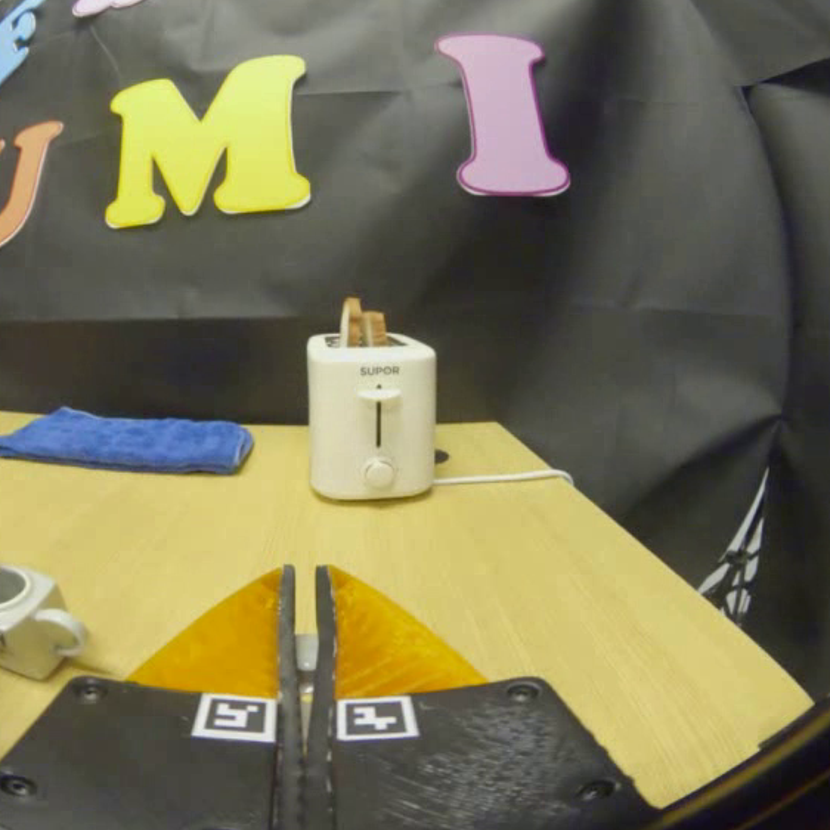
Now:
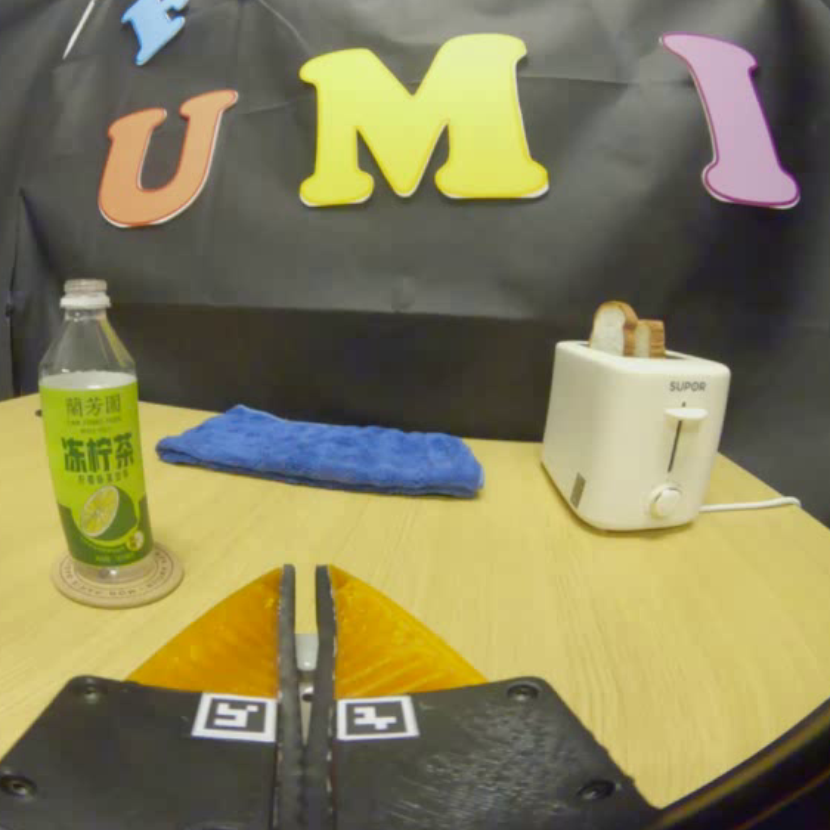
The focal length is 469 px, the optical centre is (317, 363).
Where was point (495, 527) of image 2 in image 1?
[239, 499]
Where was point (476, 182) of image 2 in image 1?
[247, 198]
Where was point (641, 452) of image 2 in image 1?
[347, 430]
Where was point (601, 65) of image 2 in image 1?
[379, 75]
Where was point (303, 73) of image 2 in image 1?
[113, 104]
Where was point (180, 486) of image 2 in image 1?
[1, 475]
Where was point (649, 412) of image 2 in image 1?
[345, 395]
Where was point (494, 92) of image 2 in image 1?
[270, 112]
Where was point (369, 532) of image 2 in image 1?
[135, 507]
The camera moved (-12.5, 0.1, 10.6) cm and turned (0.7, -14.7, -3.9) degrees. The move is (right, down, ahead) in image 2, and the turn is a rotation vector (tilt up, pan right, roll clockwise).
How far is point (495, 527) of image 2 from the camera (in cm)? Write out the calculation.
Match in image 1: (239, 499)
Lens distortion: too large to triangulate
Depth by eye ≈ 36.0 cm
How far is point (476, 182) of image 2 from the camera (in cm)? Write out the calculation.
Match in image 1: (247, 198)
Lens distortion: too large to triangulate
Depth by eye ≈ 54.5 cm
